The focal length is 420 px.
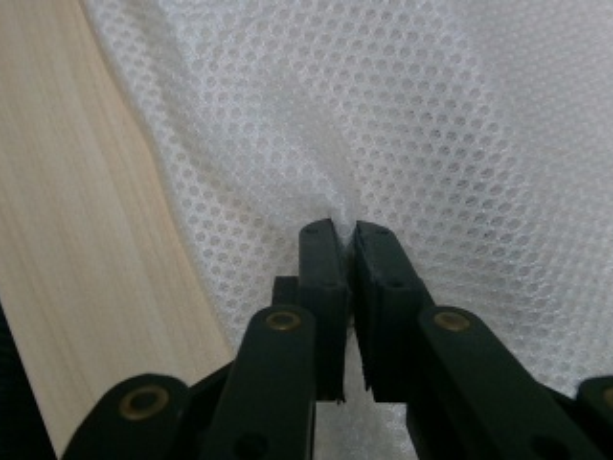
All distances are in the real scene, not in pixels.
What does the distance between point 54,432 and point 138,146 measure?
0.280ft

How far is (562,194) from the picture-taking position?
11.8 cm

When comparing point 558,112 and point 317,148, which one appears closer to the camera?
point 317,148

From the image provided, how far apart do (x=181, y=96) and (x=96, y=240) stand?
52 millimetres

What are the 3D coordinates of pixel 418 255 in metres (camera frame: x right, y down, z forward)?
(0.027, 0.006, 0.101)

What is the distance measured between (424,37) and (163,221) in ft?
0.303

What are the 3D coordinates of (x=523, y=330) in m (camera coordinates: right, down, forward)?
(0.057, 0.026, 0.108)

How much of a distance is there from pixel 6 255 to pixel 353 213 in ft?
0.338

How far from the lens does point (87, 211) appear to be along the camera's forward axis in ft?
0.403

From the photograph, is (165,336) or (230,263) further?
(165,336)

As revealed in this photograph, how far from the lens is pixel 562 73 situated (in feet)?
0.401

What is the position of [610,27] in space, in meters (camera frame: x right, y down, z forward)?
(0.090, -0.060, 0.123)

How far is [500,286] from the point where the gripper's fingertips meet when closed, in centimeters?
4.7

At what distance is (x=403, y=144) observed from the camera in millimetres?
101

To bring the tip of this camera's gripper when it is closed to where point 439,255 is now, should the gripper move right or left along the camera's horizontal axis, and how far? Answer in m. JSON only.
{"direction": "right", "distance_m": 0.025}

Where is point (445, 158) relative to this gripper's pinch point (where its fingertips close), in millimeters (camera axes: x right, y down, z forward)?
(30, -27, 6)

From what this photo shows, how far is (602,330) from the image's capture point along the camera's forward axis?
112 millimetres

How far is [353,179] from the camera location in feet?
0.326

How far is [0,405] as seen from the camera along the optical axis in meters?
0.128

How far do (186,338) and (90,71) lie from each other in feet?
0.281

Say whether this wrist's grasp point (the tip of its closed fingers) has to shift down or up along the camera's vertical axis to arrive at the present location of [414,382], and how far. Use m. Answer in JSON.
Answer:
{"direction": "down", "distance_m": 0.020}

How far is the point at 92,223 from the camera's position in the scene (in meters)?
0.122

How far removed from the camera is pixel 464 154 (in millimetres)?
118

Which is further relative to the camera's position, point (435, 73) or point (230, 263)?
point (435, 73)

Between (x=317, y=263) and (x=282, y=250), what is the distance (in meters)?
0.019
